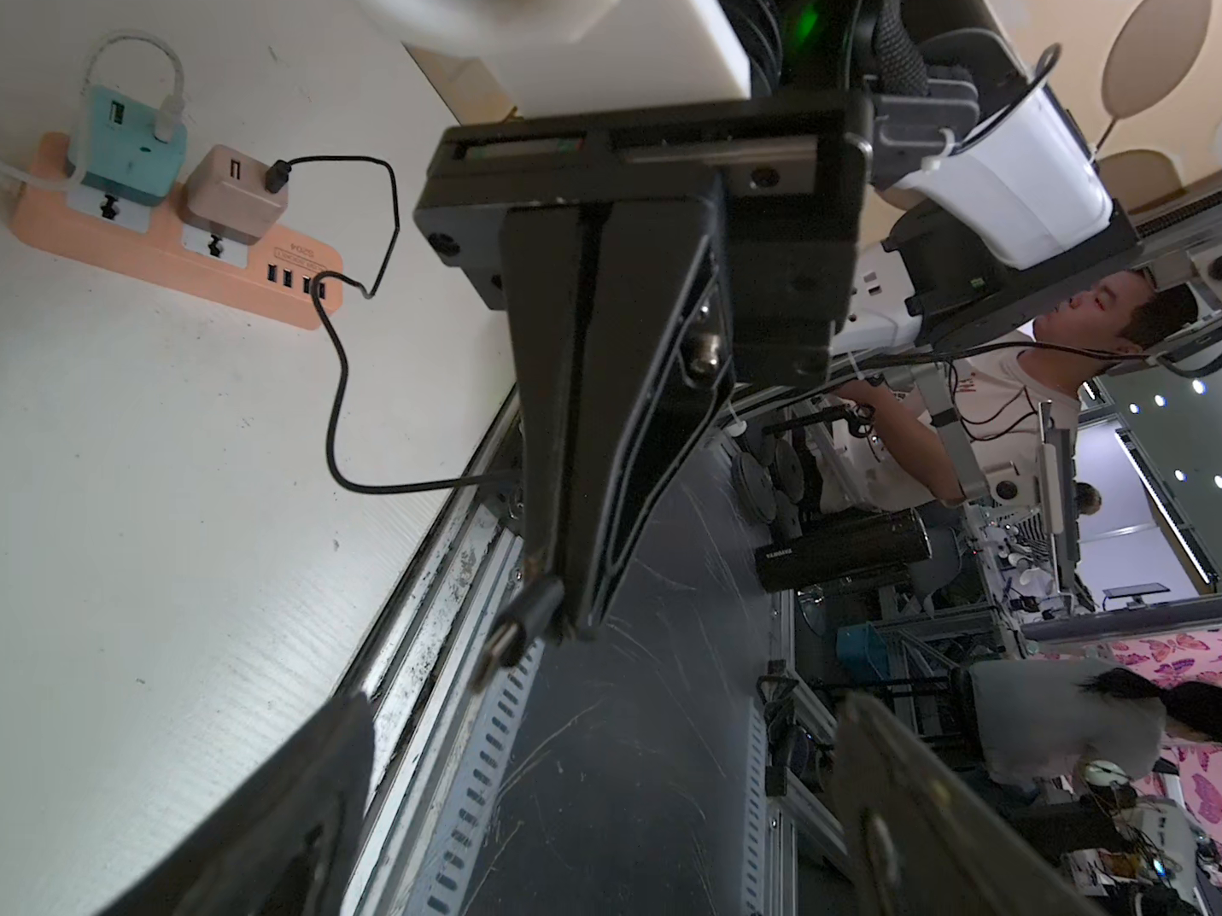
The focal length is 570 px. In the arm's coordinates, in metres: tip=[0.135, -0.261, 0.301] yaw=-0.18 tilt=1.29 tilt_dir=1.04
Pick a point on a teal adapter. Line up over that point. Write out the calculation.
Teal adapter: at (137, 163)
Where the gripper would land: (85, 813)
Offset right in the picture ~ -0.111 m (measured parallel to the ground, though from here the point appears right of the landing spot)
Offset up in the picture ~ 0.247 m
Picture right, in the arm's axes = (cos(yaw), sin(yaw)) = (cos(-0.18), sin(-0.18)) = (0.984, -0.179)
Picture up, in the arm's axes = (-sin(yaw), cos(yaw)) = (0.179, 0.984)
Move = offset right * picture right + offset up * picture up = -0.111 * (0.984, -0.179) + 0.247 * (0.179, 0.984) = (-0.065, 0.263) m
New position = tip + move = (0.135, -0.261) + (-0.065, 0.263) = (0.070, 0.002) m
Length of the move = sqrt((-0.065)**2 + 0.263**2) = 0.271 m
Lined up already (within 0.02 m)? 0.271 >= 0.02, so no
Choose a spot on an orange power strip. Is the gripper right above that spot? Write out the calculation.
Orange power strip: at (90, 227)
Where the gripper would land: (85, 813)
Offset right in the picture ~ -0.113 m
Offset up in the picture ~ 0.228 m
Picture right, in the arm's axes = (cos(yaw), sin(yaw)) = (cos(-0.18), sin(-0.18)) = (0.984, -0.179)
Picture up, in the arm's axes = (-sin(yaw), cos(yaw)) = (0.179, 0.984)
Move = offset right * picture right + offset up * picture up = -0.113 * (0.984, -0.179) + 0.228 * (0.179, 0.984) = (-0.070, 0.245) m
New position = tip + move = (0.135, -0.261) + (-0.070, 0.245) = (0.065, -0.016) m
Length of the move = sqrt((-0.070)**2 + 0.245**2) = 0.255 m
Lined up (within 0.02 m)? 0.255 >= 0.02, so no
